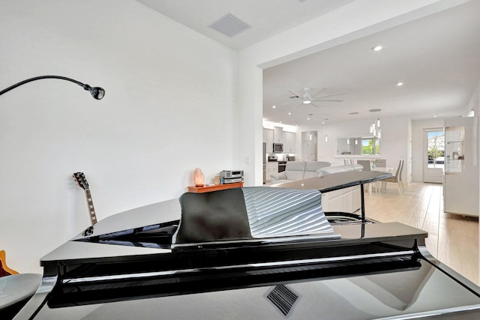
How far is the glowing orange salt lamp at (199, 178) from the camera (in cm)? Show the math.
Edge pixels: (198, 167), (198, 187)
True size ≈ 24.9 cm
Apparent size = 187 - 167 = 20 px
Focal length ≈ 210 px
Depth = focal length × true size / apparent size = 210 × 24.9 / 20 = 261.4 cm
